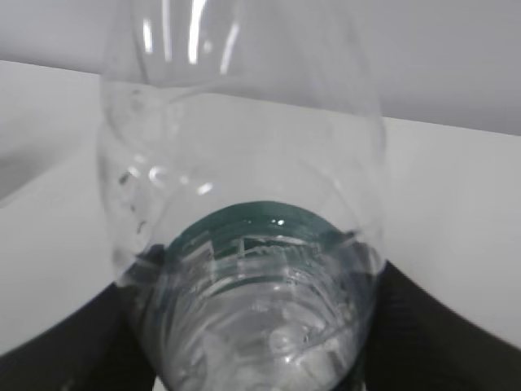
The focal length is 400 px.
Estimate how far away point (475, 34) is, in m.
0.278
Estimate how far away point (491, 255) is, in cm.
20.0
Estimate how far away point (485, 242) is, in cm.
20.7
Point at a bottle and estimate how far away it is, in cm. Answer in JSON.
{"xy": [245, 163], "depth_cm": 31.5}
